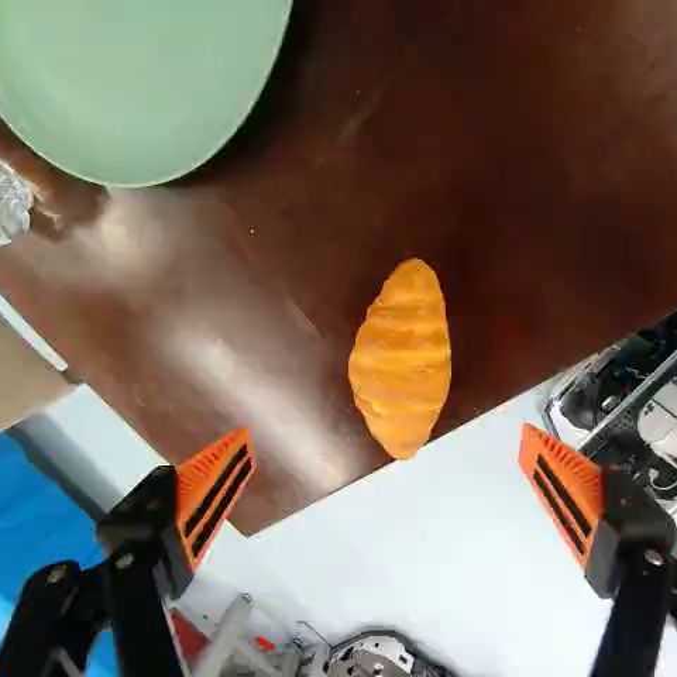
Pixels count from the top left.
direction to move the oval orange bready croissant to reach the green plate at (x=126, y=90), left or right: left
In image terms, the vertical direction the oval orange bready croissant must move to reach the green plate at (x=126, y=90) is up.
